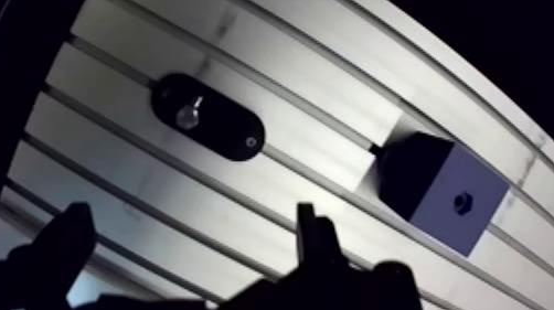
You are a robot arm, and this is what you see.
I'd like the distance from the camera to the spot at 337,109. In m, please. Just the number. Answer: 0.371
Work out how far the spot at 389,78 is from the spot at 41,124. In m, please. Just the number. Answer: 0.319
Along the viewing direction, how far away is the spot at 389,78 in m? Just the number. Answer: 0.371
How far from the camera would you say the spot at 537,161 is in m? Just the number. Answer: 0.407
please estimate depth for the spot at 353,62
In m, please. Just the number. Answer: 0.365
